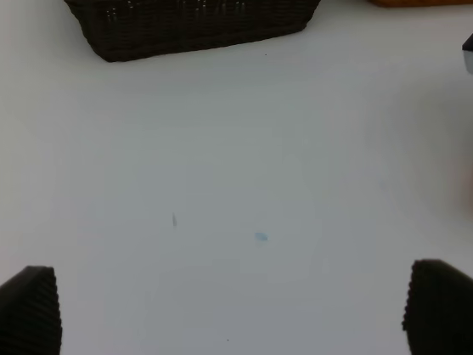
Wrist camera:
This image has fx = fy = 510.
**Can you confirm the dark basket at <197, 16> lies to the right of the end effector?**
No

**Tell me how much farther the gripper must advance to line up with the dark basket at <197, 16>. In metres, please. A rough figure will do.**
Roughly 0.42 metres.

